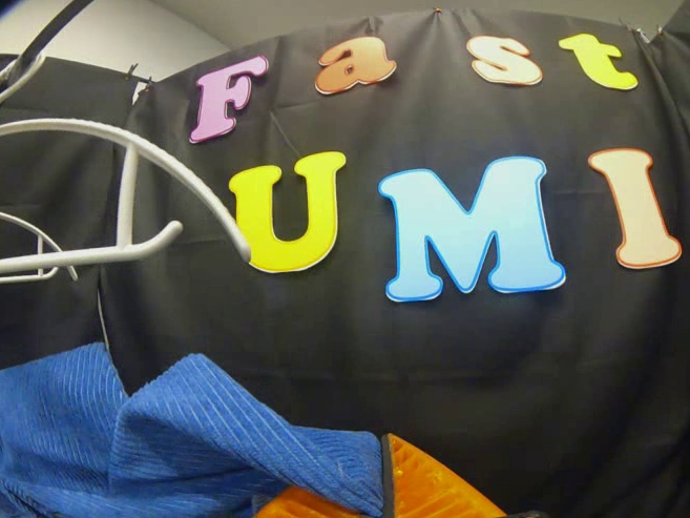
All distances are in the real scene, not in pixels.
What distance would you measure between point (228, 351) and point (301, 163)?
1.803 ft

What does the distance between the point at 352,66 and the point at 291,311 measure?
0.774 m

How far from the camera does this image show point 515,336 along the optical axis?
22.04 inches

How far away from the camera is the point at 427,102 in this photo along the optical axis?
710mm

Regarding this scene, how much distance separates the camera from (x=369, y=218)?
2.343 ft

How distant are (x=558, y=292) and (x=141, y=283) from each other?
1060 mm

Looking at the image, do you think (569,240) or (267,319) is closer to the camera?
(569,240)

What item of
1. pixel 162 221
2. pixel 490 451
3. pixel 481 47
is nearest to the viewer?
pixel 490 451

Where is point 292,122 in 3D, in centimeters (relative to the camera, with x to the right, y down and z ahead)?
(-14.9, -42.4, 84.2)

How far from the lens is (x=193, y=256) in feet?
2.755

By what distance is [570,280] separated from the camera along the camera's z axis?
0.540m

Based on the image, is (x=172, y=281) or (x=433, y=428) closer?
(x=433, y=428)

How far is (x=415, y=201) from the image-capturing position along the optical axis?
68.0cm

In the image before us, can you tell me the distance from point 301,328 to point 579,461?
0.726 meters

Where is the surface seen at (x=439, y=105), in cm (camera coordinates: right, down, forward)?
(21.3, -41.9, 69.9)

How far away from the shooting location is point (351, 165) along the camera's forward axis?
2.470 ft

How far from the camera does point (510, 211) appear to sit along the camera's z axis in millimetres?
601

